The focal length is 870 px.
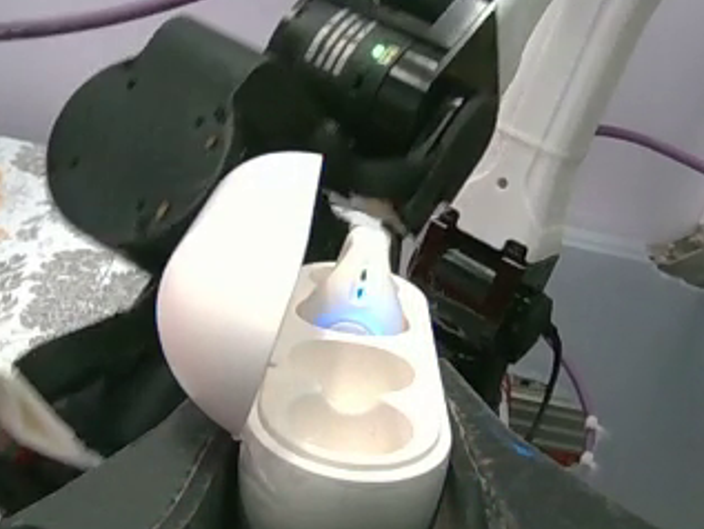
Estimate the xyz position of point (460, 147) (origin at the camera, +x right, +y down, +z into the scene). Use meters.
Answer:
(0.038, -0.040, 0.302)

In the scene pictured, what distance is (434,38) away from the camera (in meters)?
0.30

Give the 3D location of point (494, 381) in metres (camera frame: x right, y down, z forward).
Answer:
(0.092, 0.075, 0.564)

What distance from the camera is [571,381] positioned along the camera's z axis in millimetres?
666

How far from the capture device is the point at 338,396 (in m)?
0.10

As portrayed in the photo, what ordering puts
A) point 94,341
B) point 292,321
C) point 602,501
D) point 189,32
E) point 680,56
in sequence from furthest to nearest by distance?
point 680,56 → point 94,341 → point 189,32 → point 292,321 → point 602,501

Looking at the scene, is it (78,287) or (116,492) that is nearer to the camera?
(116,492)

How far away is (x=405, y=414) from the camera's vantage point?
0.10m

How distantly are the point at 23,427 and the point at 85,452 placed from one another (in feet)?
0.52

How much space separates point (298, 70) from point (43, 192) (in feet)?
1.65

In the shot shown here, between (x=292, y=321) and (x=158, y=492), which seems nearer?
(x=158, y=492)

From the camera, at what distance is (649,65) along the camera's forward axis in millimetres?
760

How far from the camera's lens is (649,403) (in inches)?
26.03

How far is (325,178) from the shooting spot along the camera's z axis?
0.28 meters

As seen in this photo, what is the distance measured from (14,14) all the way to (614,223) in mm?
599

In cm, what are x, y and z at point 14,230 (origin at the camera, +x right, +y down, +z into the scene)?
(-27.0, -2.8, 69.4)

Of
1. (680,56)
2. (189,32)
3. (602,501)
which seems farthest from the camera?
(680,56)

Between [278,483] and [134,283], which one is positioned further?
[134,283]

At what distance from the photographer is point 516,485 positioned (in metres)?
0.09

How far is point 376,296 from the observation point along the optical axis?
0.12 m

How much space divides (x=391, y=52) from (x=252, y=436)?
0.724 feet

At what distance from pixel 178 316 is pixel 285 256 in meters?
0.01
